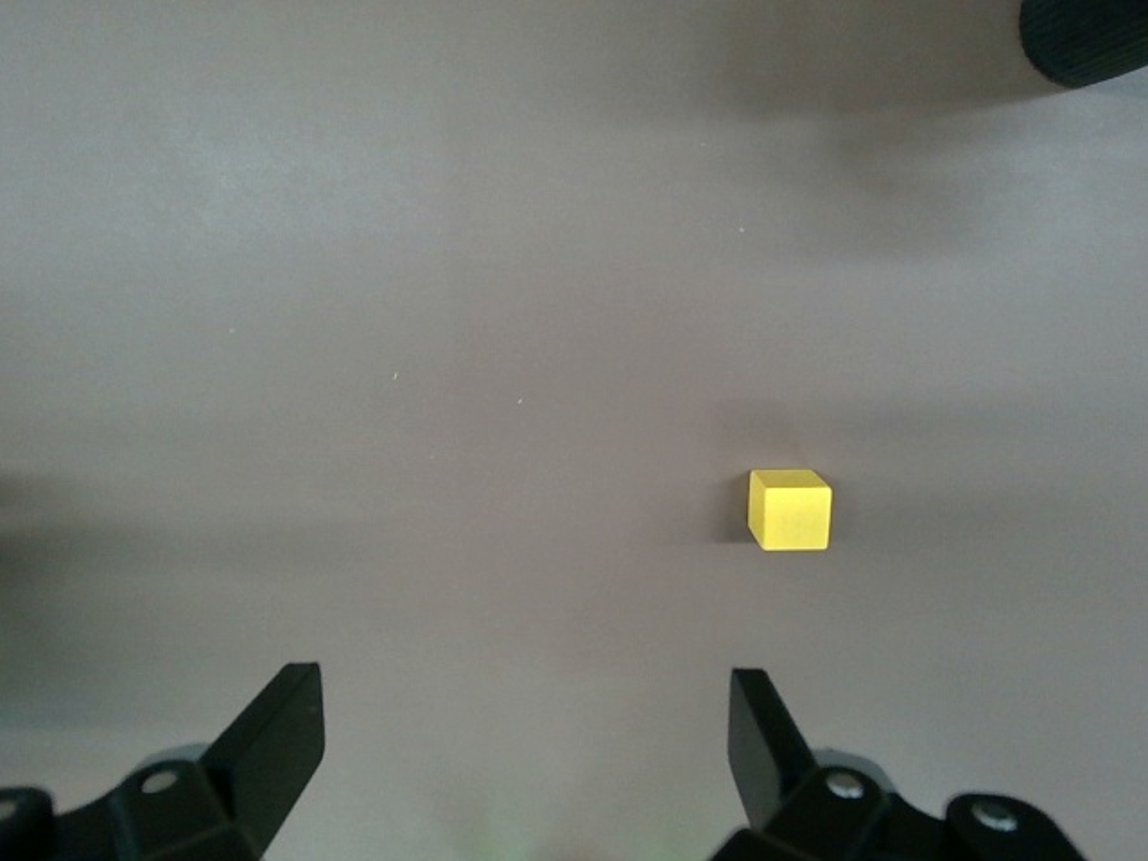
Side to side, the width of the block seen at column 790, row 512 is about 6 cm.
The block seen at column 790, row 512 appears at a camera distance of 51 cm.
